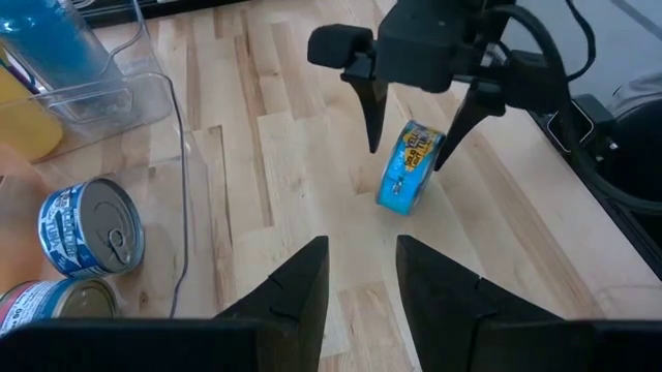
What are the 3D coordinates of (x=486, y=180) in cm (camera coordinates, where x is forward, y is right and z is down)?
(35.2, 16.1, -0.9)

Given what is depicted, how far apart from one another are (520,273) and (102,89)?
0.429m

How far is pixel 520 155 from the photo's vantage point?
36.6 centimetres

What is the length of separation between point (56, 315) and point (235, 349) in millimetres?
260

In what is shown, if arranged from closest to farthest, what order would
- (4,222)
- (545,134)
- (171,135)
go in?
(4,222)
(545,134)
(171,135)

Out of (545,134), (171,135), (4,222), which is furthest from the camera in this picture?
(171,135)

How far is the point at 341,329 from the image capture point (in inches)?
11.06

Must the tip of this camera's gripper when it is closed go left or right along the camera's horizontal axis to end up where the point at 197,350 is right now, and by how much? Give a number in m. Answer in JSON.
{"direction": "left", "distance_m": 0.025}

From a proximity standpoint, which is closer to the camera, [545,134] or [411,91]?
[545,134]

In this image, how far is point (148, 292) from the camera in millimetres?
306

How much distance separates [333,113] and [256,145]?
10.3 cm

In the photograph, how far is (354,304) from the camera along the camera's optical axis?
0.291 m

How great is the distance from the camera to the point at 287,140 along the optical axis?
1.300ft

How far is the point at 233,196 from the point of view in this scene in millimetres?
358

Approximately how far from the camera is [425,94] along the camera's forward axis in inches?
16.73

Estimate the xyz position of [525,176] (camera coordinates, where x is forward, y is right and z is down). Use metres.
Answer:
(0.352, 0.203, -0.013)

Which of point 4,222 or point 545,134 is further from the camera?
point 545,134

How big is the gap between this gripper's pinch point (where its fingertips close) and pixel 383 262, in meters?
0.210

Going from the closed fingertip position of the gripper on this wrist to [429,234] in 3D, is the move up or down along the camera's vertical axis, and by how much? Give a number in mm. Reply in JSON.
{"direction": "down", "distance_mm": 25}

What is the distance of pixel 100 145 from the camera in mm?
407

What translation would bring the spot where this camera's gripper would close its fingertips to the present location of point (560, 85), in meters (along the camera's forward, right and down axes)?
(0.106, 0.137, -0.086)

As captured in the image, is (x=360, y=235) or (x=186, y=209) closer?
(x=360, y=235)

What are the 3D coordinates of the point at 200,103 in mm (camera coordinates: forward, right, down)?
(437, -175, -111)

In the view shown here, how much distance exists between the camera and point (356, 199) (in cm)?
34.7

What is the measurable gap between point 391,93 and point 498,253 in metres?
0.233

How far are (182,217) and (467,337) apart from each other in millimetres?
338

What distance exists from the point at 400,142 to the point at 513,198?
0.147 meters
